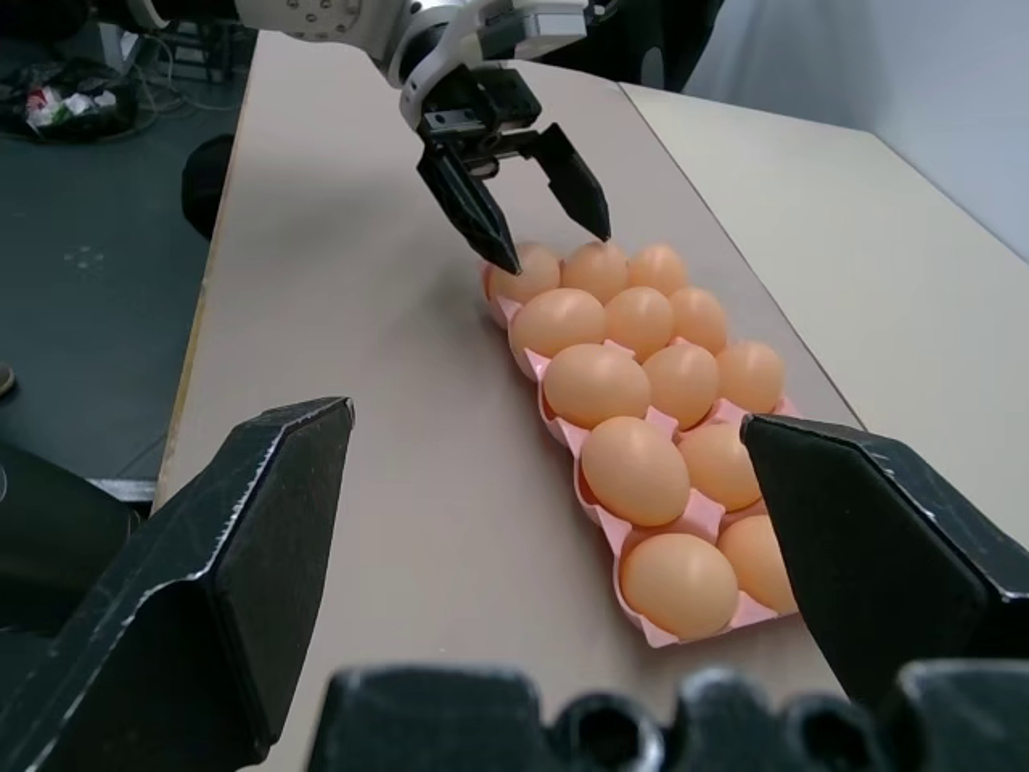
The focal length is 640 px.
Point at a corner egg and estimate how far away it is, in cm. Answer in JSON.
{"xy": [595, 385], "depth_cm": 28.0}
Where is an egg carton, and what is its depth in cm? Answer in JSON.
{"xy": [705, 515], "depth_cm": 26.4}
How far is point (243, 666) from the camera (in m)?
0.061
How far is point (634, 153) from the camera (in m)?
0.610
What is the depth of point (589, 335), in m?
0.318
